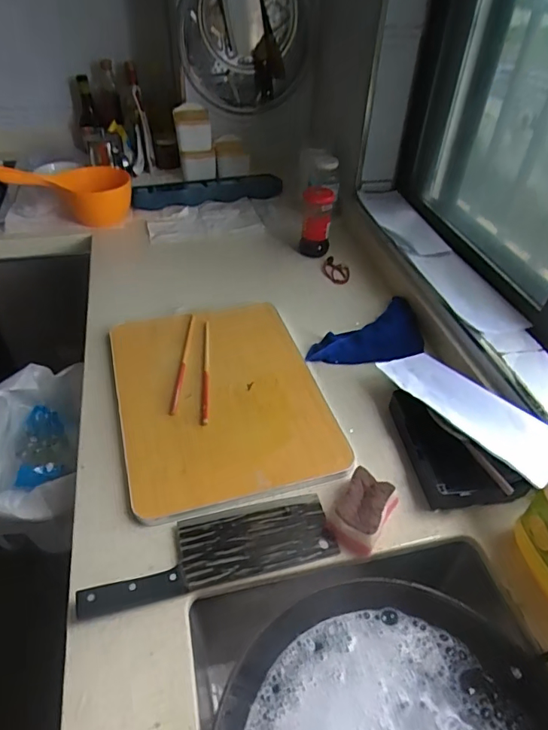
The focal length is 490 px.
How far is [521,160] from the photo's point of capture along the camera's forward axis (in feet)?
3.35

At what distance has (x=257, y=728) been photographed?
487 millimetres

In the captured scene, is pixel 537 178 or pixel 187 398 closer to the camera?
pixel 187 398

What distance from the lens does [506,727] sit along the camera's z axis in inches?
19.46

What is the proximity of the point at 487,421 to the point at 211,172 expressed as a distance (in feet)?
3.73

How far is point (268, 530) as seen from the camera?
0.59 meters

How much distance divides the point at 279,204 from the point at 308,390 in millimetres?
722

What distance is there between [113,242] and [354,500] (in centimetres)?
87.1

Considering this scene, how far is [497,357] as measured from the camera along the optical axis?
2.492 ft

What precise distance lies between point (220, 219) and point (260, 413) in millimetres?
694

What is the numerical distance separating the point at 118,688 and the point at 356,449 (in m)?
0.40

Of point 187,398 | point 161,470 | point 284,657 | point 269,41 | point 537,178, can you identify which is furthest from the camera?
point 269,41

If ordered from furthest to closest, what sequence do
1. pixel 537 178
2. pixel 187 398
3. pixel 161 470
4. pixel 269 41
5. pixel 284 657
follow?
1. pixel 269 41
2. pixel 537 178
3. pixel 187 398
4. pixel 161 470
5. pixel 284 657

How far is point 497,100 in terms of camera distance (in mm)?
969

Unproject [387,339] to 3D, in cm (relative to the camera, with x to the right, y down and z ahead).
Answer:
(19.5, -4.3, 84.3)

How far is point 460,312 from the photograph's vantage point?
2.776 ft

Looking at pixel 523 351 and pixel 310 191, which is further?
pixel 310 191

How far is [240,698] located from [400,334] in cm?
58.4

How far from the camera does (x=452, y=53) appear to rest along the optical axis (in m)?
0.95

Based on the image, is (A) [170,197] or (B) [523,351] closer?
(B) [523,351]

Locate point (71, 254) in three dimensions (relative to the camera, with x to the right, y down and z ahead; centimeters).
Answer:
(-48.4, -26.4, 117.3)

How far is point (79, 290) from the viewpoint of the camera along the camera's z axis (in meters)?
1.26

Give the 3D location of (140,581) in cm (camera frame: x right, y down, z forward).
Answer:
(-14.4, 23.4, 53.0)
